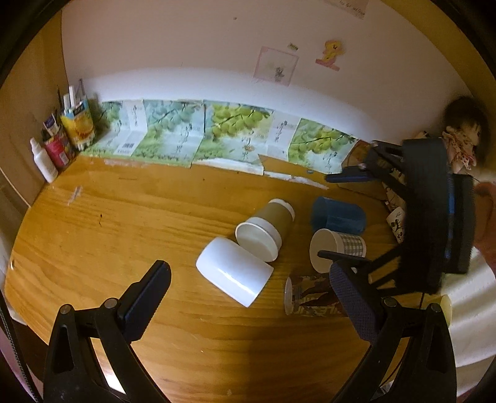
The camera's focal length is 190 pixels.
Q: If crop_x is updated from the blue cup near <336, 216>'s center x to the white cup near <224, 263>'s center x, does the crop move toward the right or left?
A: left
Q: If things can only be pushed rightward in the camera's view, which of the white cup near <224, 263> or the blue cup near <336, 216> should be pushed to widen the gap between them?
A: the blue cup
